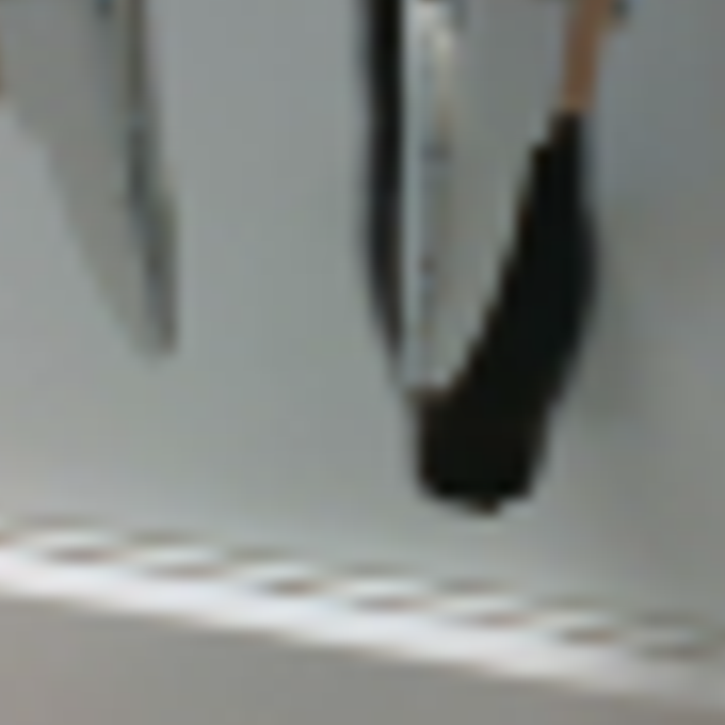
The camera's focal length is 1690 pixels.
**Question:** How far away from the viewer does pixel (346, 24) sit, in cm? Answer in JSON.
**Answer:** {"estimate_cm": 27.9}

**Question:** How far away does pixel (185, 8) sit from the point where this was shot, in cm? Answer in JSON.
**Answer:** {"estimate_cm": 28.4}

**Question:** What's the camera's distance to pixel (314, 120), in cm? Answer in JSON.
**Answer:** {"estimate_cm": 29.3}

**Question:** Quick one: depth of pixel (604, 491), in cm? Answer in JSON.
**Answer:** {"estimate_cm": 33.5}

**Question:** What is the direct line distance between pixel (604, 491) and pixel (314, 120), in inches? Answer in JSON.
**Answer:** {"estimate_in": 3.8}

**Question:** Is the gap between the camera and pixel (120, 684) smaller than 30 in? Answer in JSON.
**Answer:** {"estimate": true}

